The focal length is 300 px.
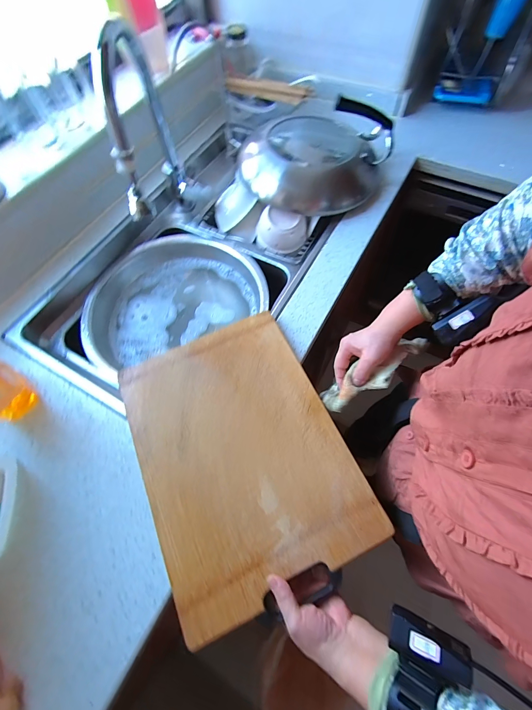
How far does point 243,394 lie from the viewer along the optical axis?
457mm

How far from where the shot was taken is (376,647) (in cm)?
30.8

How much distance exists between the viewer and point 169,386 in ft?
1.525

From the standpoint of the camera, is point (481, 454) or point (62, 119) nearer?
point (481, 454)

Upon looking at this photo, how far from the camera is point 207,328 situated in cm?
64.5

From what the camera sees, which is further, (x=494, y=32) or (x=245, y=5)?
(x=245, y=5)

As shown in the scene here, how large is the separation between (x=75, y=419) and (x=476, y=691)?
0.575m

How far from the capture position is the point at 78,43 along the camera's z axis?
2.849 ft

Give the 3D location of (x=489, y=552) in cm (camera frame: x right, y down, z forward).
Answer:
(13.9, 12.2, 18.5)

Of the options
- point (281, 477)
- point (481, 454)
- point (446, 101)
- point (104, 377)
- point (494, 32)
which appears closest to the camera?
point (481, 454)

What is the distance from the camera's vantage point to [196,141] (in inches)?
32.69

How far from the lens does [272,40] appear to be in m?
0.757

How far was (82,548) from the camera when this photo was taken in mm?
397

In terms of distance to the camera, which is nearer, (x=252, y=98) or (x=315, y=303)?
(x=315, y=303)

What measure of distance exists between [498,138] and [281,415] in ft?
2.865

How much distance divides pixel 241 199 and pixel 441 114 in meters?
0.588

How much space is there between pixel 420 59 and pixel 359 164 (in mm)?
535

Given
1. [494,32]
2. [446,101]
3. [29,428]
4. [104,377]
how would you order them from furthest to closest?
[446,101]
[494,32]
[104,377]
[29,428]

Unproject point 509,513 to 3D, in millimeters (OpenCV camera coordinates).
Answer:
(149, 97, 183)

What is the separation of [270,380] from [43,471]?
1.199 feet

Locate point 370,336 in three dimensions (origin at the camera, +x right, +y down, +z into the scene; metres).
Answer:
(0.146, -0.026, 0.418)

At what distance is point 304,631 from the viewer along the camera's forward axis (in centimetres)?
31.7

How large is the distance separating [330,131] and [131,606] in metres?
0.946
